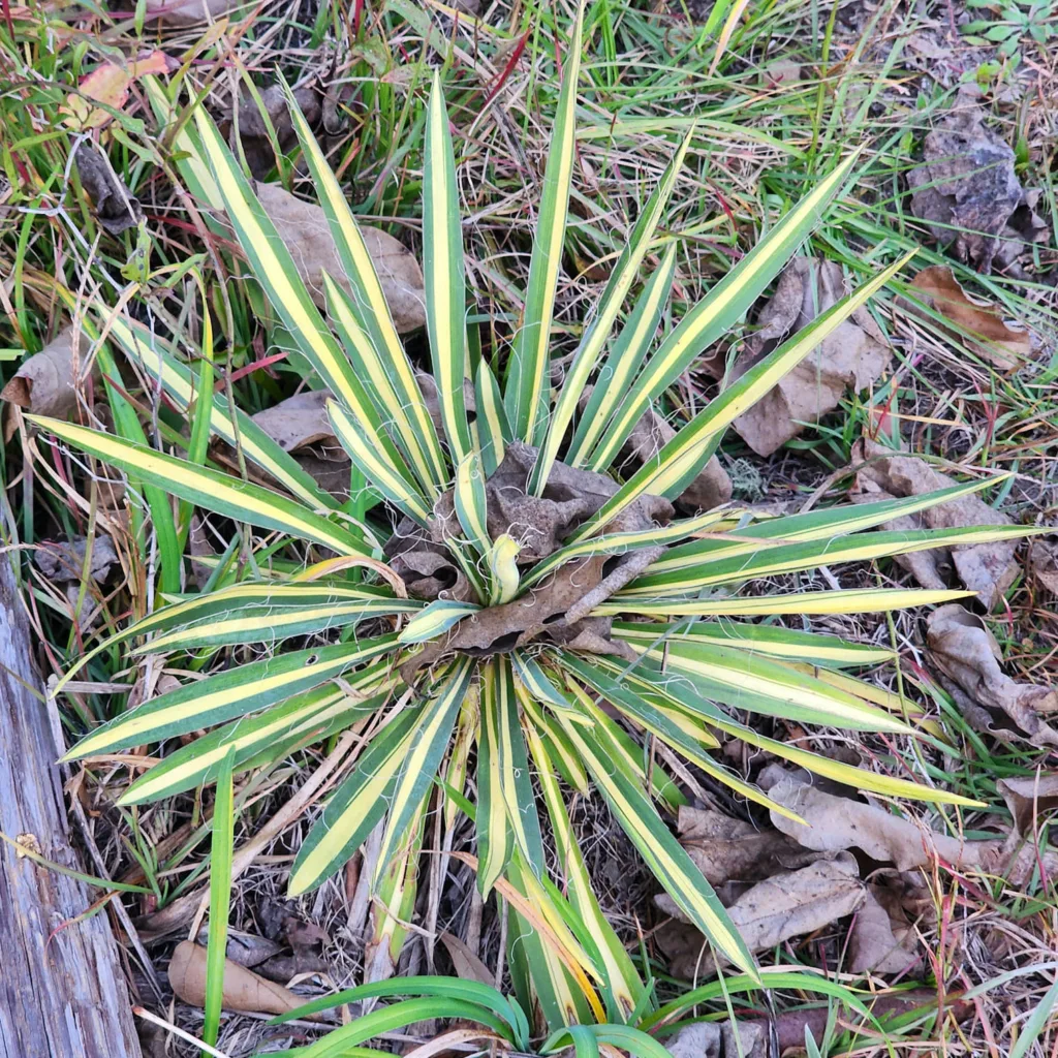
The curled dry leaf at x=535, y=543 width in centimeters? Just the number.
11.4
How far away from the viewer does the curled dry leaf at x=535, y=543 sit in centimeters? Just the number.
76.5
